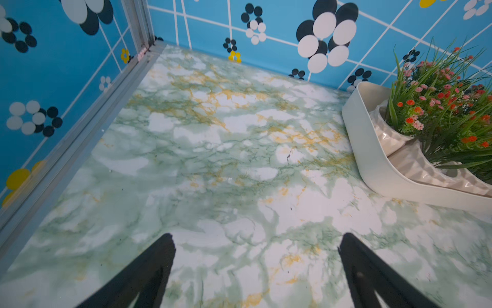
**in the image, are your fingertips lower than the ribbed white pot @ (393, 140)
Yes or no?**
yes

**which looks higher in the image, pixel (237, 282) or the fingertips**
the fingertips

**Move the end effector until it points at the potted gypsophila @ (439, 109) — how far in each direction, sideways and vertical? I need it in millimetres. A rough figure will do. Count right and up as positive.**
324, 4

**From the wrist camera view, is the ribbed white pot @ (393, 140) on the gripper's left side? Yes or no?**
no

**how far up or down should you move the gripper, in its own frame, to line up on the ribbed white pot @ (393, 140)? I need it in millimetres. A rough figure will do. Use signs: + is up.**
-56

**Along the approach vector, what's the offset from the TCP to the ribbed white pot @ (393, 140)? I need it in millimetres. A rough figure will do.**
239

